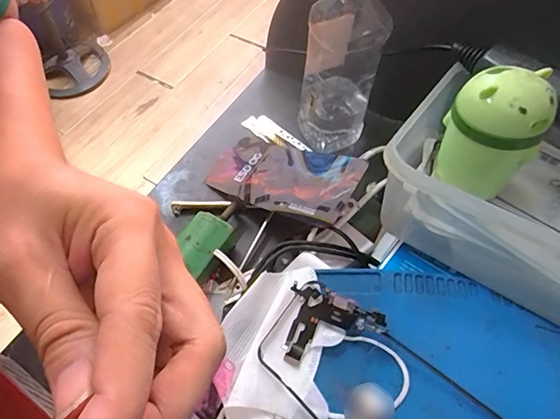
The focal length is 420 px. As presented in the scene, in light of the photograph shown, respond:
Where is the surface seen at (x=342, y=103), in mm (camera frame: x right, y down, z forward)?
(64, -115, 449)

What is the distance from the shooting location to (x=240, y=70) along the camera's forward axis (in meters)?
1.73

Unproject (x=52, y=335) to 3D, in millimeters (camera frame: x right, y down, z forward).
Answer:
(-81, 44, 144)

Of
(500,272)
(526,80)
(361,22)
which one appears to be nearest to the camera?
(526,80)

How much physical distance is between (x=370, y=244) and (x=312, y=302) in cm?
8.7

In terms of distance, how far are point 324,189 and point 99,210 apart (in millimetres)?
243

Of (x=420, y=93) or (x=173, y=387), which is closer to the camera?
(x=173, y=387)

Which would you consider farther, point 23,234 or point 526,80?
point 526,80

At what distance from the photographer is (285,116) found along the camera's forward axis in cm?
47.7

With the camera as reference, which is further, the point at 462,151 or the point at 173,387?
the point at 462,151

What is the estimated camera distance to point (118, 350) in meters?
0.13

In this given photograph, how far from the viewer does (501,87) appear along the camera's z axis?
0.26 m

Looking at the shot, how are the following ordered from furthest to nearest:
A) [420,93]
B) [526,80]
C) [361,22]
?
[420,93] → [361,22] → [526,80]

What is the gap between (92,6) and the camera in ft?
5.37

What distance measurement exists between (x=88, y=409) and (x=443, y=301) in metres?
0.25

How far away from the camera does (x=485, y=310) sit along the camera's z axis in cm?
29.8

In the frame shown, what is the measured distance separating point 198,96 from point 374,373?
1488 mm

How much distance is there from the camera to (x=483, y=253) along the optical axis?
30.6 centimetres

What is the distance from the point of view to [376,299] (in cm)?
31.5

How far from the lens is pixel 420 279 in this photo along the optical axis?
316mm

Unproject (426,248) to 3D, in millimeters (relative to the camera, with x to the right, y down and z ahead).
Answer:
(105, 26, 321)

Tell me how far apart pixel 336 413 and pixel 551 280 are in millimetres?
164

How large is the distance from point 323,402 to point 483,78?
23.3 centimetres
